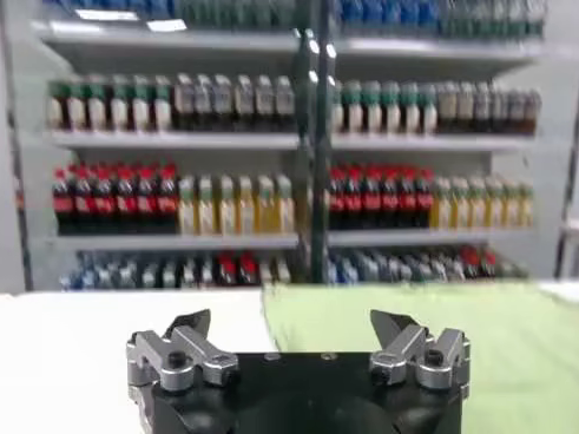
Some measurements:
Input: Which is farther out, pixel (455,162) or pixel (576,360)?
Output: pixel (455,162)
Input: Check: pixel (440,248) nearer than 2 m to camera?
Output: yes
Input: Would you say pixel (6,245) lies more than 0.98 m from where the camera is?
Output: yes
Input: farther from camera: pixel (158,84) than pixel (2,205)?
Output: no
